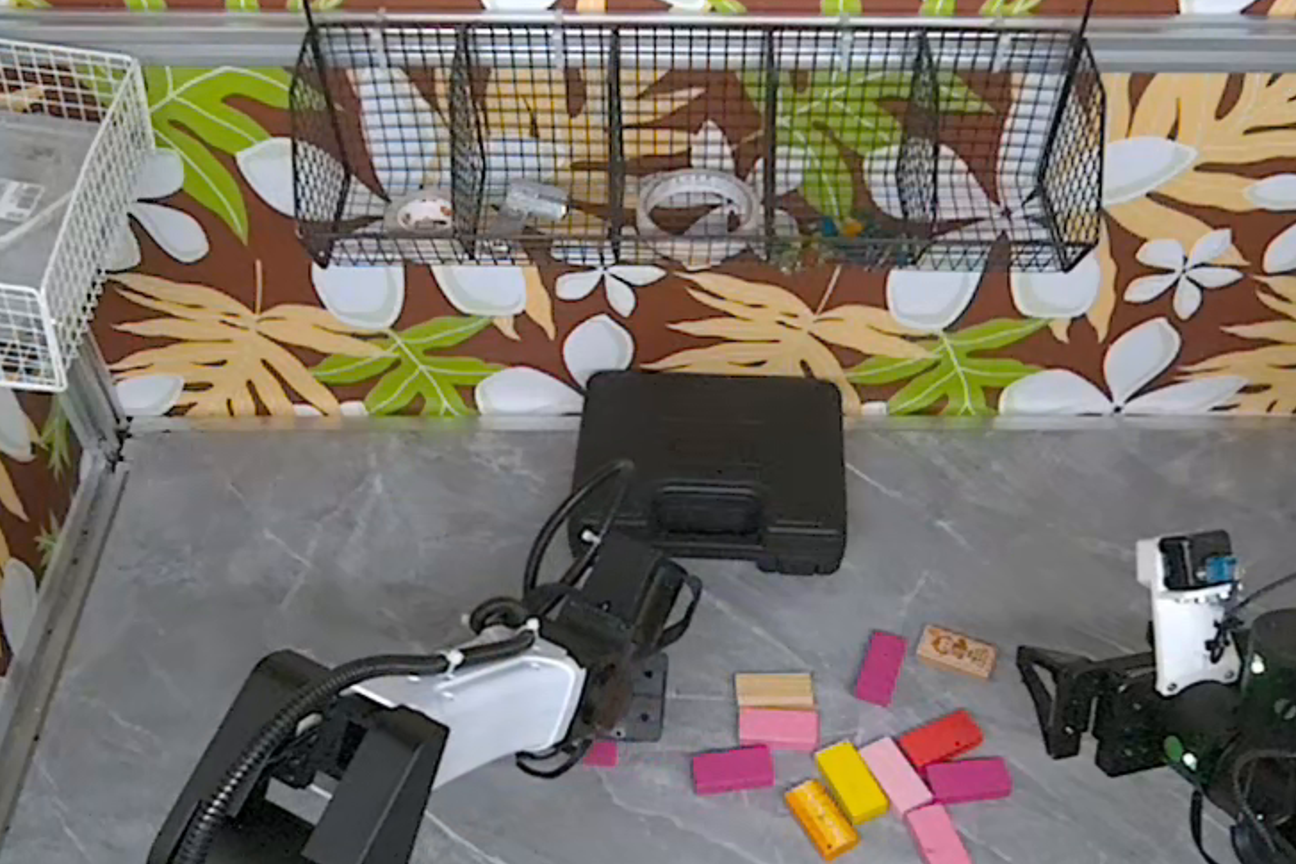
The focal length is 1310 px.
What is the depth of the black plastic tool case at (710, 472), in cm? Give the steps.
Real size ≈ 24.4 cm
Opposite edges: (571, 467), (849, 476)
Apparent size = √((849 - 571)² + (476 - 467)²) = 278 px
Distance = focal length · real size / apparent size = 1310 · 24.4 / 278 = 115.0 cm
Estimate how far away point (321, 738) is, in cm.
59.8
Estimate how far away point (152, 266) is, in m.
1.121
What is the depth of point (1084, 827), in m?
0.979
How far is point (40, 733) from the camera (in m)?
1.033
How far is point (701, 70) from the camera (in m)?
0.950
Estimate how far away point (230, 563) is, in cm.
113.2
